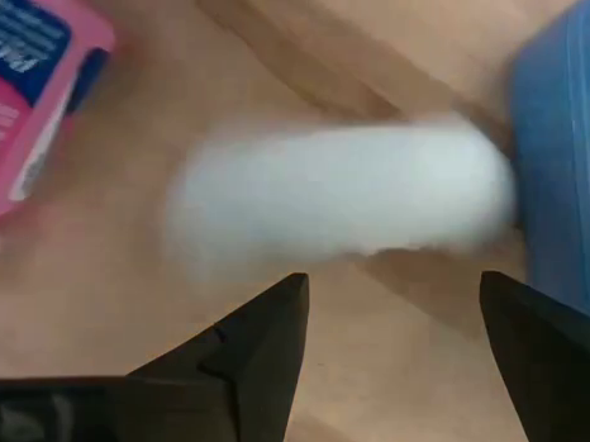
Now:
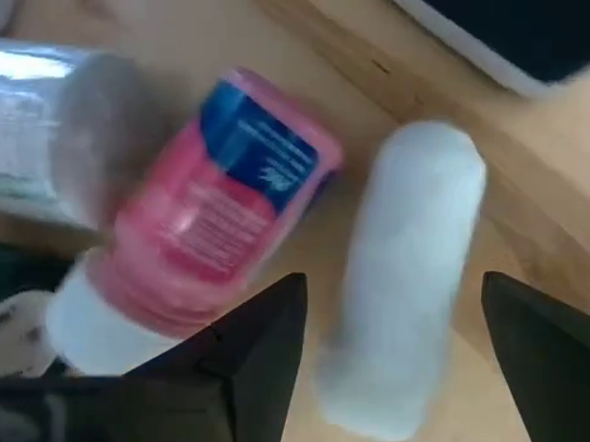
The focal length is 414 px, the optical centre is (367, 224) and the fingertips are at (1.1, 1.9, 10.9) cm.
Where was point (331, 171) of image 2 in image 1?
[96, 48]
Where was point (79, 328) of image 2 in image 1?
out of view
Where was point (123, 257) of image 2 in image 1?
out of view
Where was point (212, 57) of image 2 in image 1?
out of view
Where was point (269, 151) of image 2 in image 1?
out of view
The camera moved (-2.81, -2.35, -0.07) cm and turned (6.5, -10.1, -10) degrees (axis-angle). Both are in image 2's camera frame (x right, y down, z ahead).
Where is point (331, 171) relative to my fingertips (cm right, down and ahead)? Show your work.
Match in image 1: (96, 48)
Lens distortion: small
Corrected for the turn = (96, 48) rotated by (-6.5, 10.1, 10) degrees = (224, 81)
Parallax in x = 224 - 331 = -107 px
Pixels from centre = 224 - 367 = -143 px
Depth = (focal length × move right - pixels from centre × move ahead) / parallax = (414 × (-2.81) - (-143) × (-0.07)) / (-107) = (-1163.34 - 10.01) / (-107) = -1173.35 / (-107) = 11.0 cm
Right of the camera = (x - centre x) × depth / focal length = (331 - 367) × 11.0 / 414 = -1.0 cm
Down from the camera = (y - centre y) × depth / focal length = (171 - 224) × 11.0 / 414 = -1.4 cm
From the fingertips = (right, down, depth) - fingertips = (-1.0, -1.4, 11.0) - (1.1, 1.9, 10.9) = (-2.1, -3.3, 0.1) cm
Between the fingers? no
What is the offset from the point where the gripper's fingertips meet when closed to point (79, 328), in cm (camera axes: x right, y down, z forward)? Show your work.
Match in image 1: out of view, so can't triangulate
Depth by eye ≈ 9.7 cm
Right of the camera = (x - centre x) × depth / focal length = (79 - 367) × 9.7 / 414 = -6.7 cm
Down from the camera = (y - centre y) × depth / focal length = (328 - 224) × 9.7 / 414 = 2.4 cm
From the fingertips = (right, down, depth) - fingertips = (-6.7, 2.4, 9.7) - (1.1, 1.9, 10.9) = (-7.8, 0.5, -1.2) cm
Between the fingers? no
